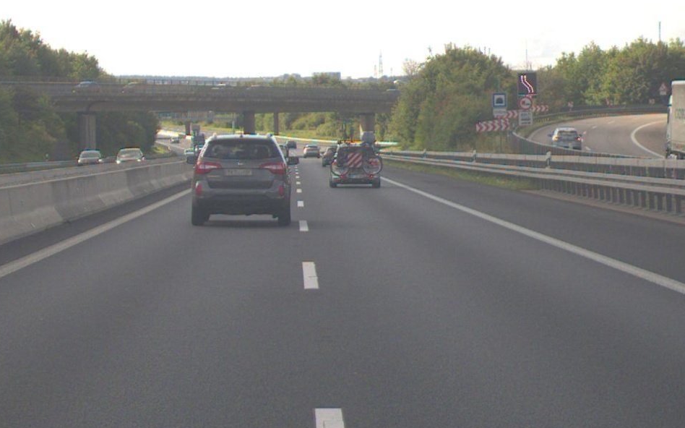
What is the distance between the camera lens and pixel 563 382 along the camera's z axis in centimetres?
1575

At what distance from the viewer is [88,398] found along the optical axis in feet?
48.3

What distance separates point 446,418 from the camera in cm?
1357

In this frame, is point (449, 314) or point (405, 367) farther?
point (449, 314)

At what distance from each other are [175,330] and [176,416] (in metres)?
6.03

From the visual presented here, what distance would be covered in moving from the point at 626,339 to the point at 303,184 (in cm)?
2516

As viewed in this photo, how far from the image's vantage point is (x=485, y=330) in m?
20.0

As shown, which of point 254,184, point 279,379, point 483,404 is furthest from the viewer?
point 254,184

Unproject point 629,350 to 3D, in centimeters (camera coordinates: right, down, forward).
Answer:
(212, 100, 1828)

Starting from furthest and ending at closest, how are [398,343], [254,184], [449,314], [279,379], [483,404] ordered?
1. [254,184]
2. [449,314]
3. [398,343]
4. [279,379]
5. [483,404]

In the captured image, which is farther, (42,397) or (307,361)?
(307,361)

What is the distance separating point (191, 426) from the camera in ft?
43.3

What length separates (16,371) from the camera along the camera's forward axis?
16.4 metres

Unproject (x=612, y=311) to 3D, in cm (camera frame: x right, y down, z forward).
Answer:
(242, 87, 2222)

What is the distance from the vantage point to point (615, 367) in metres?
16.8

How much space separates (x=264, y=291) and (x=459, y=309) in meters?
3.05

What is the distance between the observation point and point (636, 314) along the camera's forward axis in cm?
2185

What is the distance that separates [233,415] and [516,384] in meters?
2.40

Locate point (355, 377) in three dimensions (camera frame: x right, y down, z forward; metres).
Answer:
(0.08, 1.05, 16.10)

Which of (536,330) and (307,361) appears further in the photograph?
(536,330)

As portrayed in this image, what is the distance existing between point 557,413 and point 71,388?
3120 millimetres

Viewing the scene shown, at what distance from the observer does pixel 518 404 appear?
47.5ft

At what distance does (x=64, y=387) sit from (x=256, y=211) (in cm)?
2975
